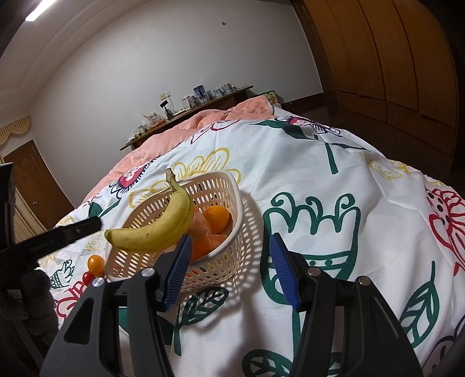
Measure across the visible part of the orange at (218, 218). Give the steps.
True size ≈ 3.6 cm
Endpoints: (212, 205), (224, 229)
Size in the image = sqrt((224 - 212)^2 + (229 - 205)^2) = 27 px
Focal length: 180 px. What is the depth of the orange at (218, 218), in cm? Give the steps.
Depth = focal length * true size / size in the image = 180 * 3.6 / 27 = 24.0 cm
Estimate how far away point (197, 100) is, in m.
2.226
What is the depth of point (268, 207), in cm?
18.0
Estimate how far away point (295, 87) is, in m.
2.523
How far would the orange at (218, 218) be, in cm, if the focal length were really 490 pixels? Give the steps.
Depth = focal length * true size / size in the image = 490 * 3.6 / 27 = 65.3 cm
